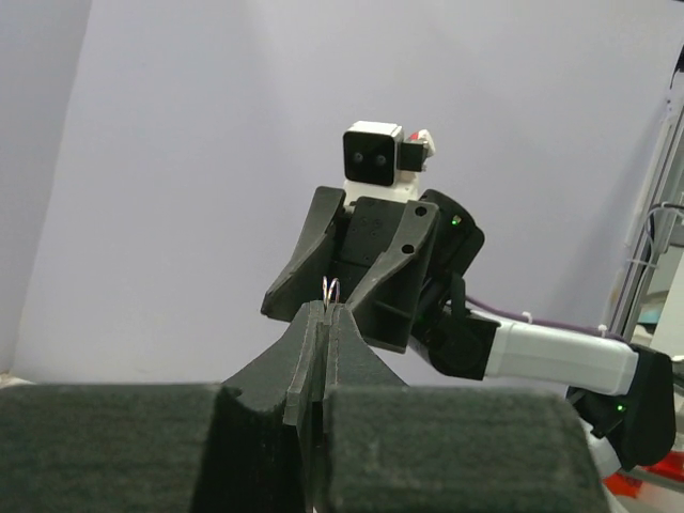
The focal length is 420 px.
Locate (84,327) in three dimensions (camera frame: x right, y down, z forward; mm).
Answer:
(-499, 126, 794)

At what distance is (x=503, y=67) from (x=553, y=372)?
528mm

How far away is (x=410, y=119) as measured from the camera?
720 millimetres

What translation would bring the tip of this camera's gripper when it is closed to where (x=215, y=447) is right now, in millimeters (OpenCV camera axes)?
(-4, -3, -114)

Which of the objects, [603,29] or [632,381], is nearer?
[632,381]

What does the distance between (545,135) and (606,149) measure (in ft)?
0.343

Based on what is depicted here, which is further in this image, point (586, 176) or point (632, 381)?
point (586, 176)

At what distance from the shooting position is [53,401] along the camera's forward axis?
0.033 m

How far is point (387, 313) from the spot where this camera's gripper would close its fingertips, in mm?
118

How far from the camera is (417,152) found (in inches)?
12.22

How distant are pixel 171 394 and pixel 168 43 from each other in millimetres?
867

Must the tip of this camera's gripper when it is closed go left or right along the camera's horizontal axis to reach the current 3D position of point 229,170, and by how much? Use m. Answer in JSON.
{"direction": "left", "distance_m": 0.202}

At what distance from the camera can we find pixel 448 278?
0.377 metres

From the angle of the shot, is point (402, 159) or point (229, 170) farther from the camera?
point (229, 170)

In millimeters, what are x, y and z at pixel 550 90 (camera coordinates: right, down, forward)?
(346, -289, 699)

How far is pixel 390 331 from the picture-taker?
263 mm

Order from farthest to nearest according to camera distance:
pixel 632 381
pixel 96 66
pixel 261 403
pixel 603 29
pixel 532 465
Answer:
pixel 96 66 → pixel 603 29 → pixel 632 381 → pixel 261 403 → pixel 532 465

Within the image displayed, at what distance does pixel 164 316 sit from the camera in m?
0.781

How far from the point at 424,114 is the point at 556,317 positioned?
42.0cm

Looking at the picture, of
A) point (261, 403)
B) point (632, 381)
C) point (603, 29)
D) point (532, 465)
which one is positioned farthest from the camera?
point (603, 29)

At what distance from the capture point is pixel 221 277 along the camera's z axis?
76.7cm

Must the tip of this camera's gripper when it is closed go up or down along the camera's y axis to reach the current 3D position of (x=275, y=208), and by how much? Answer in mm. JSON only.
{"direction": "up", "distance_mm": 113}

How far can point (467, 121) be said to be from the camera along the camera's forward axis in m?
0.713

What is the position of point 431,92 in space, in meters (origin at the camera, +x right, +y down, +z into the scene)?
(0.147, -0.290, 0.714)

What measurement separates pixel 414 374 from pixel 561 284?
30.0cm

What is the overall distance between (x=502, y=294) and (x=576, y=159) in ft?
0.852

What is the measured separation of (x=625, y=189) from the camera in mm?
704
